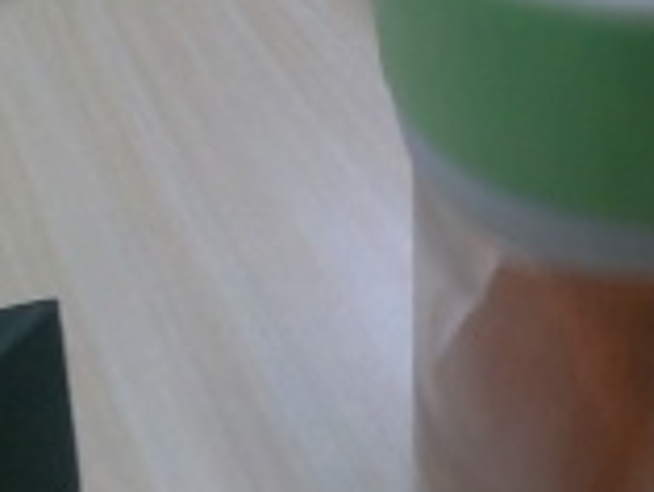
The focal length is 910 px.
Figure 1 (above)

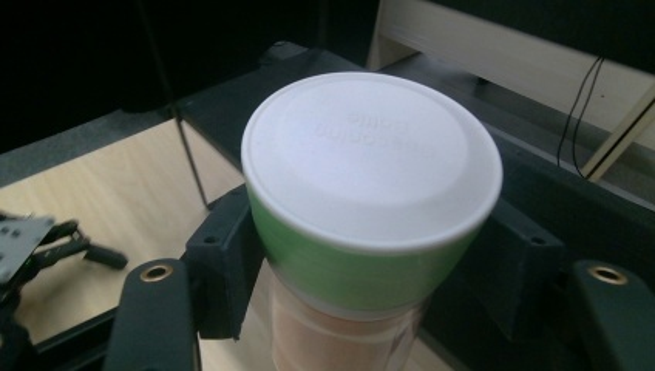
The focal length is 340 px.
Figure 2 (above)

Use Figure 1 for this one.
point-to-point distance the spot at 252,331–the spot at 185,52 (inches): 5
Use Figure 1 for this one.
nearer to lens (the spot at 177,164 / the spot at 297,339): spot at 297,339
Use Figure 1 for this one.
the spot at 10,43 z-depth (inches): 13
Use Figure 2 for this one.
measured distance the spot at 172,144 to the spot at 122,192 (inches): 4
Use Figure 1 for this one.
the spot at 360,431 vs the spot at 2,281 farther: spot at 2,281
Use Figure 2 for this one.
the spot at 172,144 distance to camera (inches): 21
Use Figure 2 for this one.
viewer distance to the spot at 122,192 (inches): 18
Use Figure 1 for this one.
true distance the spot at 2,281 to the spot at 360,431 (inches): 5
